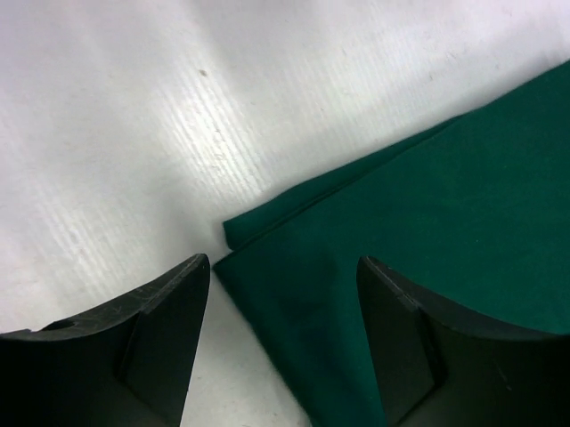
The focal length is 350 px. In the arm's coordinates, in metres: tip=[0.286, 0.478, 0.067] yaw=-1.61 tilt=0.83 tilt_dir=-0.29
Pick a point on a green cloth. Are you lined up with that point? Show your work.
Green cloth: at (461, 205)
Spot straight below the gripper: (260, 244)
Error right in the picture ≈ 0.111 m
Error up in the picture ≈ 0.020 m
Picture right, in the arm's axes = (cos(yaw), sin(yaw)) = (cos(-1.61), sin(-1.61)) = (-0.039, -0.999)
Picture up, in the arm's axes = (-sin(yaw), cos(yaw)) = (0.999, -0.039)
Move = error right × picture right + error up × picture up = 0.111 × (-0.039, -0.999) + 0.020 × (0.999, -0.039) = (0.016, -0.112) m
New position = tip + move = (0.286, 0.478) + (0.016, -0.112) = (0.302, 0.366) m
Length of the move = √(0.016² + (-0.112)²) = 0.113 m
Lined up (within 0.02 m)? 0.113 ≥ 0.02, so no
